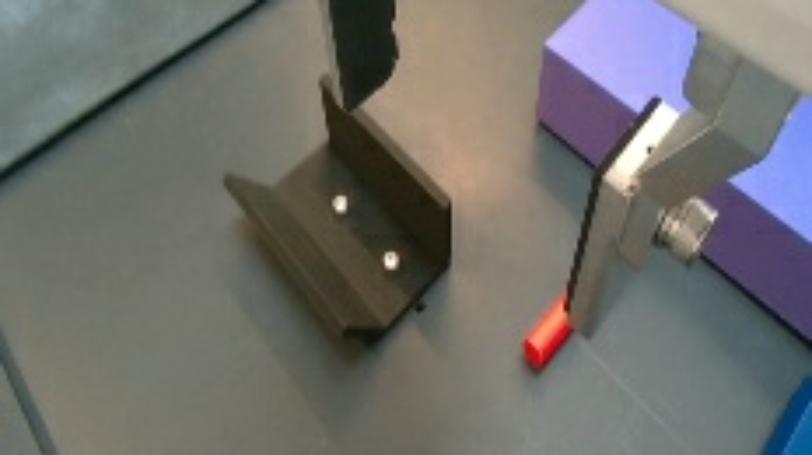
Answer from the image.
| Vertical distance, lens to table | 0.294 m |
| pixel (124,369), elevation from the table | 0.000 m |
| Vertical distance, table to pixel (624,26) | 0.053 m |
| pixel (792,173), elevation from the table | 0.054 m |
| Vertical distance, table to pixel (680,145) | 0.224 m |
